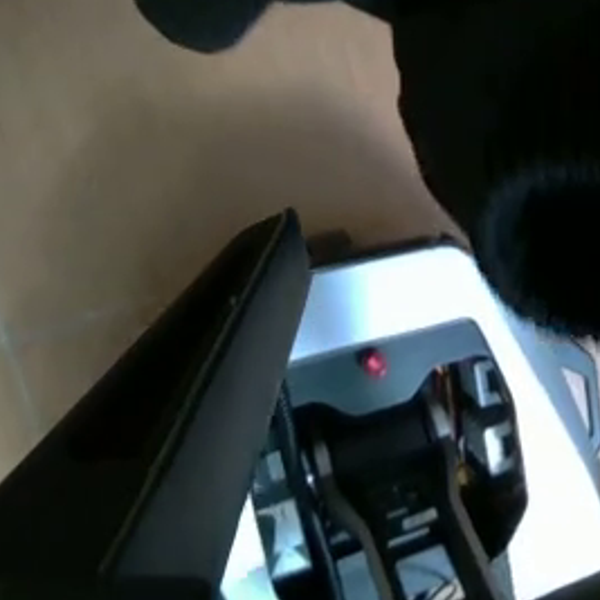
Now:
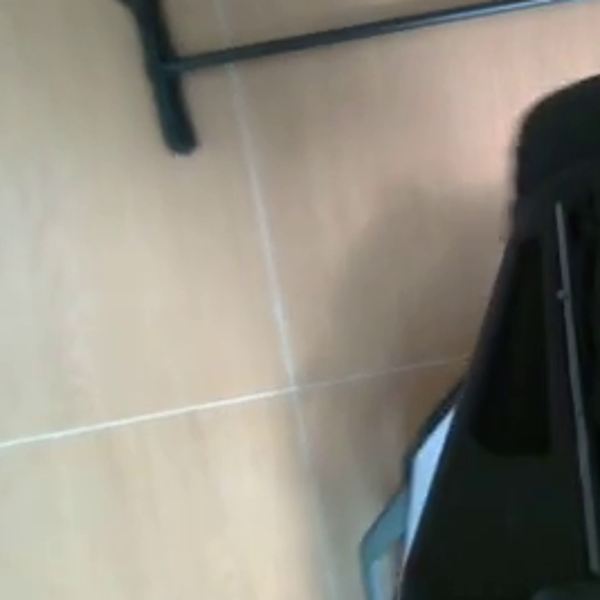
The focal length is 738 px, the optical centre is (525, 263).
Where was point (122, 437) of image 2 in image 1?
out of view
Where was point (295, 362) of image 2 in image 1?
[2, 309]
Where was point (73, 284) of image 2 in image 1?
out of view
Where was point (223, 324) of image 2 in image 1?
out of view
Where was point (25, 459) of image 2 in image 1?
out of view
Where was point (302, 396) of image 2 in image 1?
[17, 347]
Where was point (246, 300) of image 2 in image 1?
out of view
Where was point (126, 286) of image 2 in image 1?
out of view
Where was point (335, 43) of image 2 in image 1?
out of view
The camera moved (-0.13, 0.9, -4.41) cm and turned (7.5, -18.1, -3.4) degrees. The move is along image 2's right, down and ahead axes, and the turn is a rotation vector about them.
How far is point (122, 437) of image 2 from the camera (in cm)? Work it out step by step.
Same point in image 1: out of view, so can't triangulate
Estimated depth ~ 109.7 cm
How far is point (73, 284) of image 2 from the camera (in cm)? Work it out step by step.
Same point in image 1: out of view, so can't triangulate
Estimated depth ~ 108.1 cm
